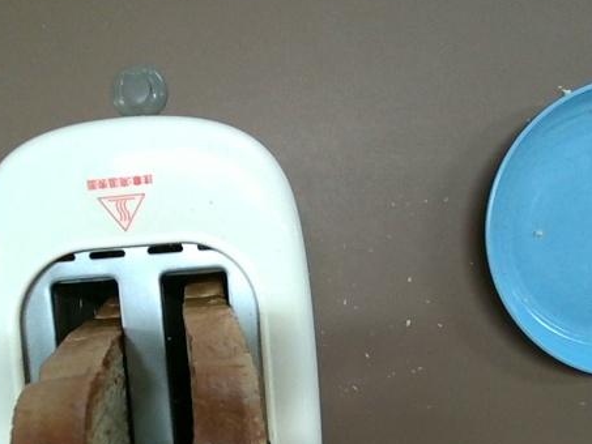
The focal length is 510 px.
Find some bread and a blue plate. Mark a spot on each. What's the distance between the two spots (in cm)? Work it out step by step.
Bread: pixel (229, 419), depth ≈ 12.7 cm
Blue plate: pixel (583, 200), depth ≈ 34.7 cm
Difference in the image plane ≈ 24.6 cm
Depth difference = 34.7 − 12.7 = 22.0 cm
Total distance = √(difference in the image plane² + depth difference²) = √(24.6² + 22.0²) = 33.0 cm
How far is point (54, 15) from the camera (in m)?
0.339
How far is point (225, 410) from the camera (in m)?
0.128
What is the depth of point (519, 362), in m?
0.359
